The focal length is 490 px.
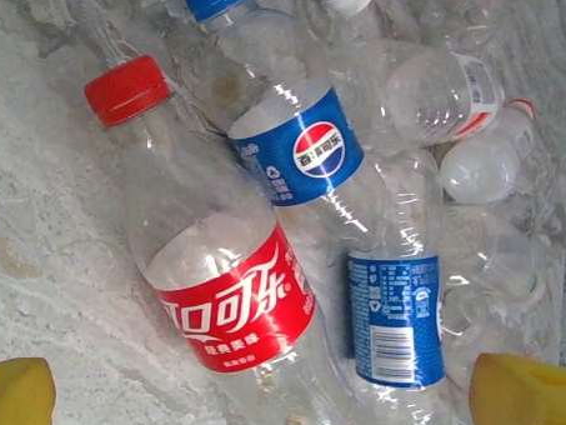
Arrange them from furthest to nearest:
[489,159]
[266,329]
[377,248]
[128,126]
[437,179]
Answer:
[489,159], [437,179], [377,248], [266,329], [128,126]

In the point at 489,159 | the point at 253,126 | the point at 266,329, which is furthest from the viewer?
the point at 489,159

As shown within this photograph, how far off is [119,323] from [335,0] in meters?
0.215

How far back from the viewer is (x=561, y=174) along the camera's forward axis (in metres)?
0.700

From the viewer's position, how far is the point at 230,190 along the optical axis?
0.197 metres

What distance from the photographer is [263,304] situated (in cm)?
19.7

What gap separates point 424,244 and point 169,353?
0.534 ft

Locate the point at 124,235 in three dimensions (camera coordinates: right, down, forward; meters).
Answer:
(-0.072, 0.010, 0.218)

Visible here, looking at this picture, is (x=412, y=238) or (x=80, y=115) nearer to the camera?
(x=80, y=115)

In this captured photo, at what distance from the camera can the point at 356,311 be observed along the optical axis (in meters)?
0.313

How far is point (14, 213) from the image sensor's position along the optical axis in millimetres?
184

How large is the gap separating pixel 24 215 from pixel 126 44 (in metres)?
0.091

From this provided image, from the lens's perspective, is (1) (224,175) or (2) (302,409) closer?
(1) (224,175)

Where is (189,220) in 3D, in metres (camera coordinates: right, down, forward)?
(-0.036, 0.003, 0.188)

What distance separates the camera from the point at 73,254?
0.201 metres

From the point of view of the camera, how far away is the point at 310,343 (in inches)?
8.54

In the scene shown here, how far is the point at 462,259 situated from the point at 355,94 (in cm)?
19.7

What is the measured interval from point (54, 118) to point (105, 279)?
7.2 cm

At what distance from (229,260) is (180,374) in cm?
8.4

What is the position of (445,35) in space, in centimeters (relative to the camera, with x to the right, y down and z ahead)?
(13.2, -14.4, 40.3)

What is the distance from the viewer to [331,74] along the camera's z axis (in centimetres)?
28.7

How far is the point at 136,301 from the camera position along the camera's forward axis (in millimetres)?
222

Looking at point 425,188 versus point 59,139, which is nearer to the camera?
point 59,139
